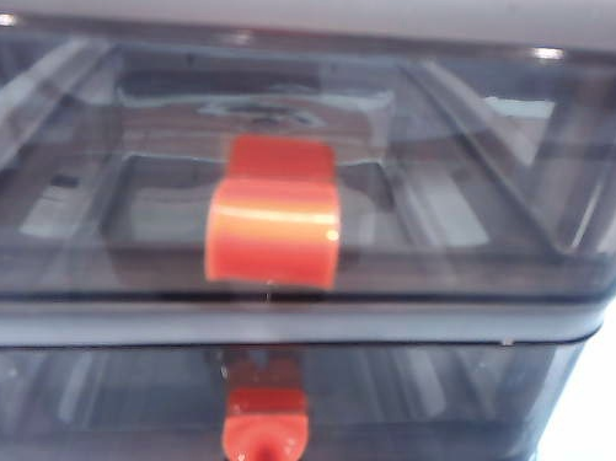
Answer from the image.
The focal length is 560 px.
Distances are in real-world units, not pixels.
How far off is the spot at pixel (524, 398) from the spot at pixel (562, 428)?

Around 12 cm.

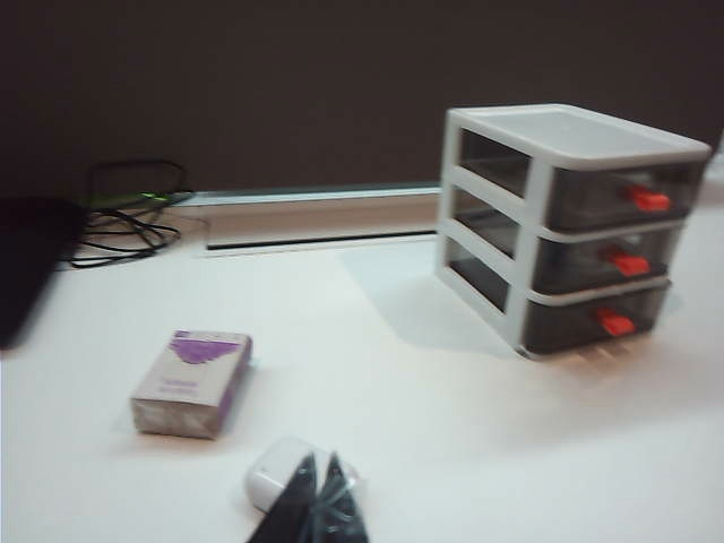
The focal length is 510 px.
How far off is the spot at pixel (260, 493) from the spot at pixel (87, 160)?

Around 49 cm.

